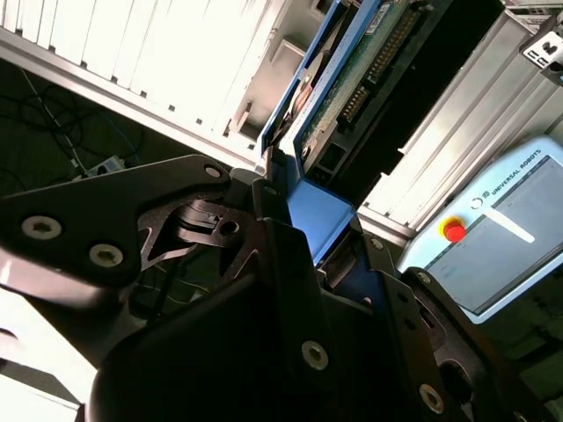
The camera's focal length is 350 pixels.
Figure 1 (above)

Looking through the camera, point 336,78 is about 0.146 m away.
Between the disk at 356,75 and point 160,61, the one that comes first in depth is the disk at 356,75.
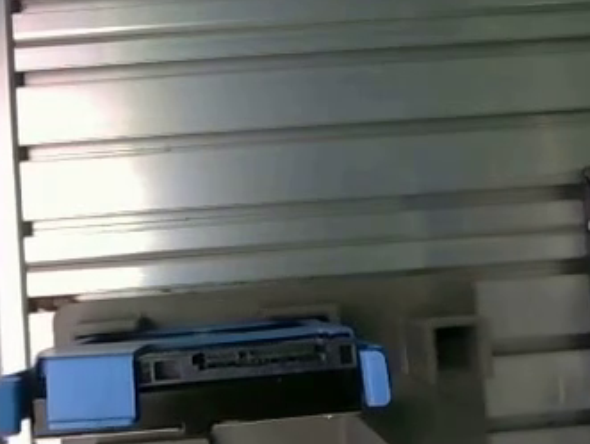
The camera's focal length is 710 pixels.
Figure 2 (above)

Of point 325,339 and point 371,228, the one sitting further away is point 371,228.
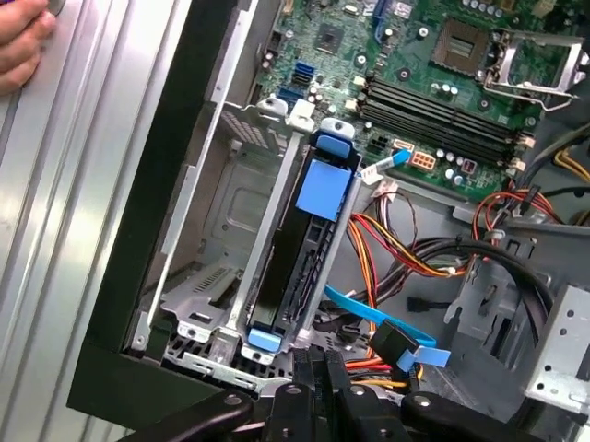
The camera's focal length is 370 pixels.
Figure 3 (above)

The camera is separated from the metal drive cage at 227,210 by 0.337 m.
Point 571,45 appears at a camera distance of 0.291 m.
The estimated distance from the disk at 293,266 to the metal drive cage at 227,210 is 0.164 m.
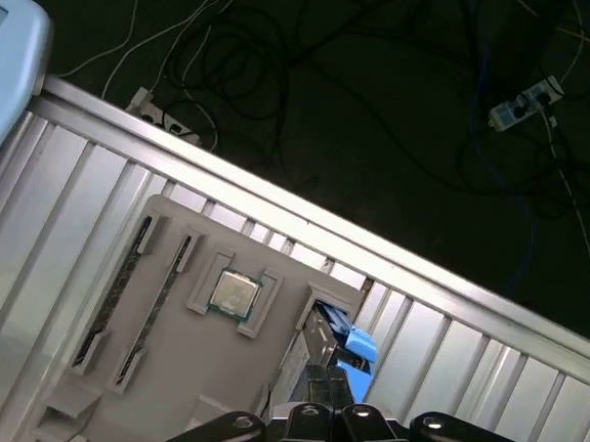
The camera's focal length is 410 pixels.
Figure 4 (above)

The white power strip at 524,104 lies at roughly 1.200 m from the camera.
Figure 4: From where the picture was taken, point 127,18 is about 1.229 m away.
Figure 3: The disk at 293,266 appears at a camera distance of 0.190 m.
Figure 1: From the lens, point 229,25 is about 0.418 m away.
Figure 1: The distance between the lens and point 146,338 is 0.061 m.
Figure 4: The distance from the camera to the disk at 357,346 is 0.199 m.
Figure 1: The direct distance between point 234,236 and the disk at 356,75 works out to 0.072 m.
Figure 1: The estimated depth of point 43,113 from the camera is 1.308 m.
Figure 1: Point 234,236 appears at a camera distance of 0.112 m.
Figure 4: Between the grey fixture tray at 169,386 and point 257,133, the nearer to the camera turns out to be the grey fixture tray at 169,386.
